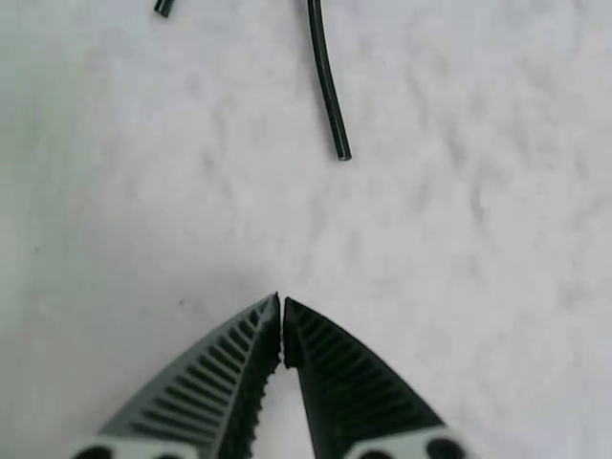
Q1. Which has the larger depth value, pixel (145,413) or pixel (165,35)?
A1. pixel (165,35)

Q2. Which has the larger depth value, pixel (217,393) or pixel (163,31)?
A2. pixel (163,31)

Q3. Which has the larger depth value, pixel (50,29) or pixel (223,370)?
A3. pixel (50,29)

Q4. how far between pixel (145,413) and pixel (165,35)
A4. 14 cm

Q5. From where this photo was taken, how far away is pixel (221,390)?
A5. 9 cm

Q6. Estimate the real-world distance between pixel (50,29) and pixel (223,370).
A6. 16 cm

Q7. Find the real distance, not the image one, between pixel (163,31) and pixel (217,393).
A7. 14 cm

